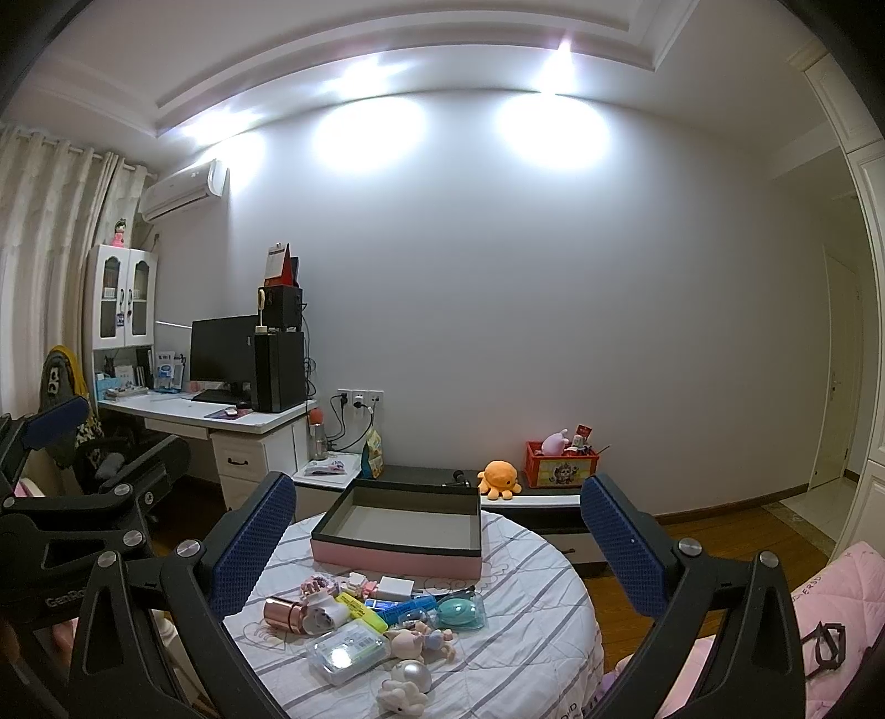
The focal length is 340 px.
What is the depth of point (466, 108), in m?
1.478
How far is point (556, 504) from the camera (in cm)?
128.9
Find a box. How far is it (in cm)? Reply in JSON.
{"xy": [567, 470], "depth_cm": 142.8}
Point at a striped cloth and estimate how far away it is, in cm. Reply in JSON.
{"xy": [532, 662], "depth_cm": 28.6}
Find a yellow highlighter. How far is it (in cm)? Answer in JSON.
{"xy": [358, 610], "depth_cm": 36.4}
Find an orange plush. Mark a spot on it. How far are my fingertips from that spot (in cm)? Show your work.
Where the fingertips would meet: pixel (438, 472), depth ≈ 12.9 cm
Orange plush: pixel (499, 478), depth ≈ 138.0 cm
Forward = object depth - fingertip depth = 138.0 - 12.9 = 125.1 cm
Right of the fingertips ≈ 26.8 cm
Down from the fingertips ≈ 38.3 cm
Straight-line distance = √(forward² + right² + down²) = √(125.1² + 26.8² + 38.3²) = 133.5 cm
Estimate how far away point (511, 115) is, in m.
1.456
